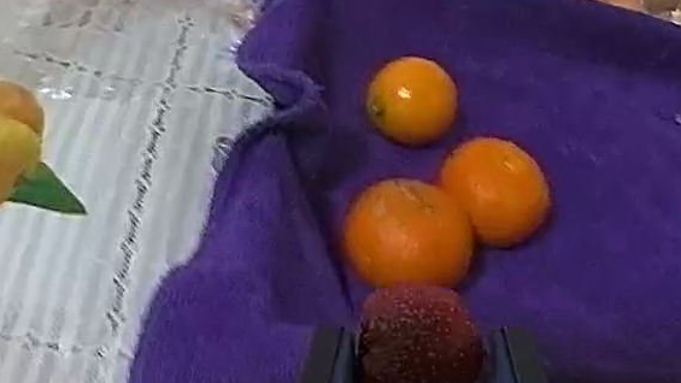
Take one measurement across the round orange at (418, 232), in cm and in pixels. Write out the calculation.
Real size ~ 4.1 cm
Edge pixels: (341, 232), (471, 232)
Size in pixels = 471 - 341 = 130 px
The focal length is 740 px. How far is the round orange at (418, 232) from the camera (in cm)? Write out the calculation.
Depth = focal length * real size / size in pixels = 740 * 4.1 / 130 = 23.3 cm
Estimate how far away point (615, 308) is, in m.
0.267
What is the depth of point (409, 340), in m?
0.119
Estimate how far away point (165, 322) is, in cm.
18.5
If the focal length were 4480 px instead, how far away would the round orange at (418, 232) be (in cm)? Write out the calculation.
Depth = focal length * real size / size in pixels = 4480 * 4.1 / 130 = 141.3 cm
